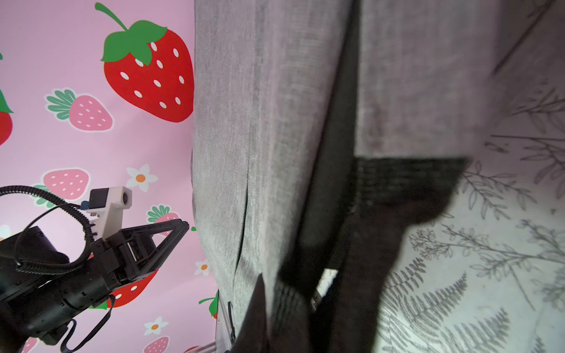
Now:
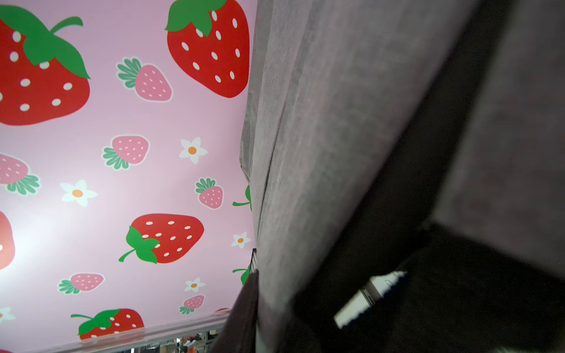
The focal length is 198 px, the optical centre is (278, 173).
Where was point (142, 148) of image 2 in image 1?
[81, 182]
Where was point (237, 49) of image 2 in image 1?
[180, 76]
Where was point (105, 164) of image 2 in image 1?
[35, 204]
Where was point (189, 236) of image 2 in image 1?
hidden
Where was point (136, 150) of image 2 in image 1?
[75, 184]
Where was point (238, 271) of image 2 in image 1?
[205, 302]
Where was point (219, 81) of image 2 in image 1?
[164, 107]
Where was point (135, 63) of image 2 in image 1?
[68, 94]
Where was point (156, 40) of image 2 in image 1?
[91, 71]
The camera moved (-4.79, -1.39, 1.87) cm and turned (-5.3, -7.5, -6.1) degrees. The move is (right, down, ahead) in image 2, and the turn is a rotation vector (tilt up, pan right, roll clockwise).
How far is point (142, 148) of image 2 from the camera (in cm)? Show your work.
Same point in image 1: (81, 182)
Lens distortion: small
Without the rotation = (81, 182) rotated by (5.3, 7.5, 6.1) degrees = (127, 146)
Shift in x = 127 - 142 = -15 px
Pixels from centre = 127 - 278 = -151 px
Depth = (focal length * move right - pixels from centre * move ahead) / shift = (198 * (-4.79) - (-151) * 1.87) / (-15) = (-948.42 - (-282.37)) / (-15) = -666.05 / (-15) = 44.4 cm
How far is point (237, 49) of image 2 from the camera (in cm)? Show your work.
Same point in image 1: (180, 76)
Lens distortion: small, but non-square pixels can throw off triangulation
Depth by eye: about 43.6 cm
